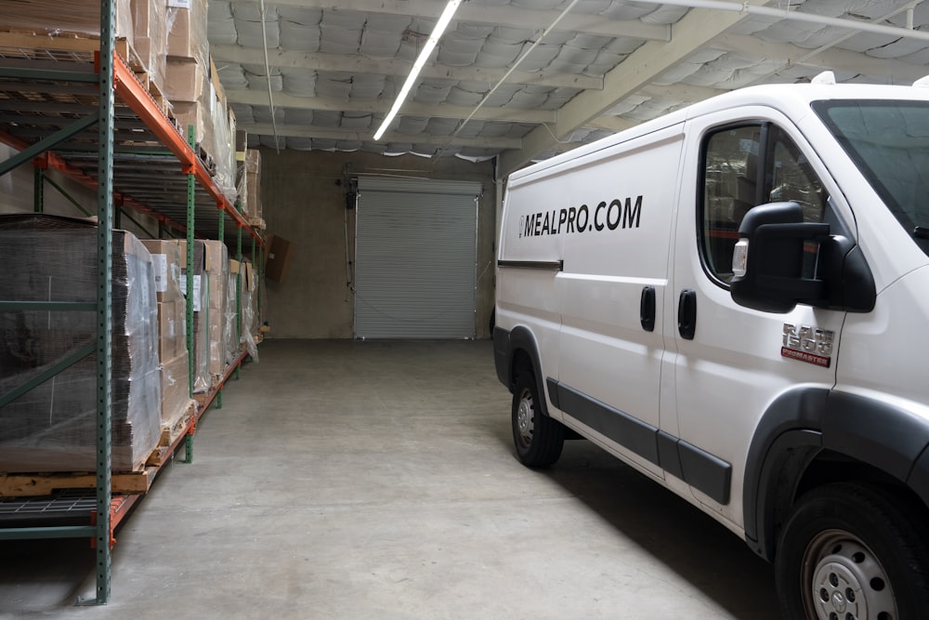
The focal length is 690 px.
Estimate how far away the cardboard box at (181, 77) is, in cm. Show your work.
Endpoints: (183, 58), (183, 102)
Physical size: about 29.8 cm
Size in the image = 102 - 58 = 44 px
Depth = focal length * physical size / size in the image = 690 * 29.8 / 44 = 467.3 cm
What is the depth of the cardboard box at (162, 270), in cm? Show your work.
Endpoints: (159, 240), (175, 300)
Physical size: about 38.9 cm
Size in the image = sqrt((175 - 159)^2 + (300 - 240)^2) = 62 px
Depth = focal length * physical size / size in the image = 690 * 38.9 / 62 = 432.9 cm
